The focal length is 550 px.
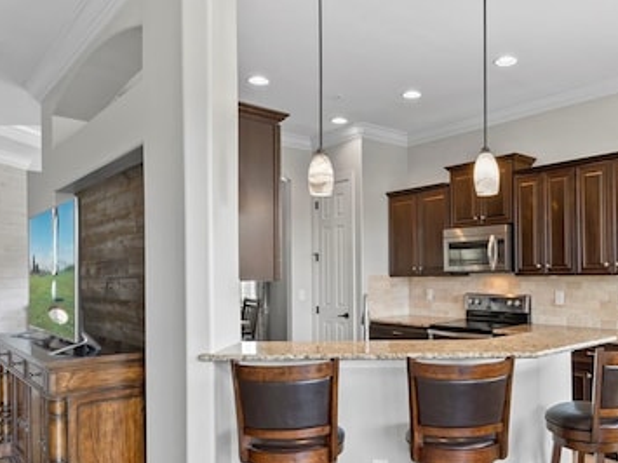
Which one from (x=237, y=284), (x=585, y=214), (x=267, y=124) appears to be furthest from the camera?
(x=585, y=214)

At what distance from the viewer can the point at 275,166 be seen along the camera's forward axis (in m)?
3.31

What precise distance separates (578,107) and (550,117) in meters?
0.28

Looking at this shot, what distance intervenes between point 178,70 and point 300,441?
170 centimetres

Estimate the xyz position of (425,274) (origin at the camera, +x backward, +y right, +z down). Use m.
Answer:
(-5.58, 1.22, 0.45)

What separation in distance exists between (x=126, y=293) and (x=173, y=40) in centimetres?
169

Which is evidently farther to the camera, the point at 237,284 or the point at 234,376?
the point at 237,284

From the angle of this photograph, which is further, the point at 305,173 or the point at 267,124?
the point at 305,173

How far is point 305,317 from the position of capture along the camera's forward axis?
6.32 meters

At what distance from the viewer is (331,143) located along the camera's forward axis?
20.8ft

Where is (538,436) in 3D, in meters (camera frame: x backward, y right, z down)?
(-2.59, 1.18, 1.06)

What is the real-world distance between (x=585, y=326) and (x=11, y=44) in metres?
4.78

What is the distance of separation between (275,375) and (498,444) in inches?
37.2

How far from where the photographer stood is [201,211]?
8.27ft

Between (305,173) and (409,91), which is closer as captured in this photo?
(409,91)

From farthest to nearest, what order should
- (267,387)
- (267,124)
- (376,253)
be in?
(376,253), (267,124), (267,387)

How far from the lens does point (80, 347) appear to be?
3305mm

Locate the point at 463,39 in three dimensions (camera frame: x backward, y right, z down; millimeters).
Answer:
(-3798, 1086, -1329)

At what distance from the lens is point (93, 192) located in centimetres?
432

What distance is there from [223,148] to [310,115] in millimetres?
3136

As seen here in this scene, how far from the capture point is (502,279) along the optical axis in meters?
5.09

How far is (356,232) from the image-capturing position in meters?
5.99

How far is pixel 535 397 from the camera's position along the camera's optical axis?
2.58 meters
